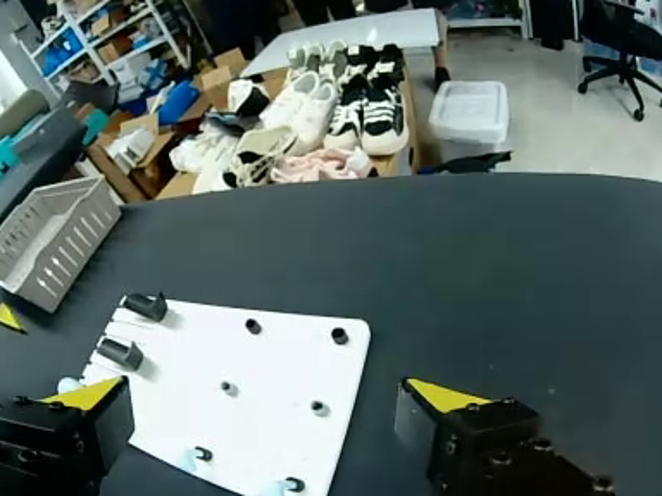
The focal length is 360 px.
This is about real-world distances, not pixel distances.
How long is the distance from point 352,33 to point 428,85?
80.1 centimetres

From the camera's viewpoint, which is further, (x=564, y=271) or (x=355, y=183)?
(x=355, y=183)

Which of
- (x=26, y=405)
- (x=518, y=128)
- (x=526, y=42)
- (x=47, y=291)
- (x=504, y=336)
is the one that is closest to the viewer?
(x=26, y=405)

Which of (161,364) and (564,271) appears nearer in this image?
(564,271)

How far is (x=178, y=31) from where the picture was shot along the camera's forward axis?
2845mm

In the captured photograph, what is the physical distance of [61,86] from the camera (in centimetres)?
350.4

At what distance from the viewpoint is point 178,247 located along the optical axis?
1.437ft

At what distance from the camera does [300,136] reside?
0.903 meters

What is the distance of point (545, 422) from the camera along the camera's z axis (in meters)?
0.205

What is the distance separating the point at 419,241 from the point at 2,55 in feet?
17.956

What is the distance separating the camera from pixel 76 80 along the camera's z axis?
10.971ft

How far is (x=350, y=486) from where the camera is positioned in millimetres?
214

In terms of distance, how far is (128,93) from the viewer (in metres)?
3.056

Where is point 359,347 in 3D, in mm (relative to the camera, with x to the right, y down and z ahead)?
(24, 78, 280)

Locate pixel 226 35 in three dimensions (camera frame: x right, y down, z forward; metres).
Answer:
(-0.621, -1.396, 2.005)

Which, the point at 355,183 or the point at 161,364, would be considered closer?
the point at 161,364

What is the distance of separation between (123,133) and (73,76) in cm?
287.6

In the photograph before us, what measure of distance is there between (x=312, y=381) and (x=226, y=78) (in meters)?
1.722

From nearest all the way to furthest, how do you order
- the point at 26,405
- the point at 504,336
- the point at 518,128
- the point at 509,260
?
the point at 26,405
the point at 504,336
the point at 509,260
the point at 518,128

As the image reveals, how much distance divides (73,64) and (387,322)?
16.160ft

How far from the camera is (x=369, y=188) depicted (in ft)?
1.352

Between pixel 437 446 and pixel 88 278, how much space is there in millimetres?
540

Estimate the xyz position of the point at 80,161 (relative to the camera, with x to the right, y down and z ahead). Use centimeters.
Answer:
(-108.6, -39.6, 129.1)
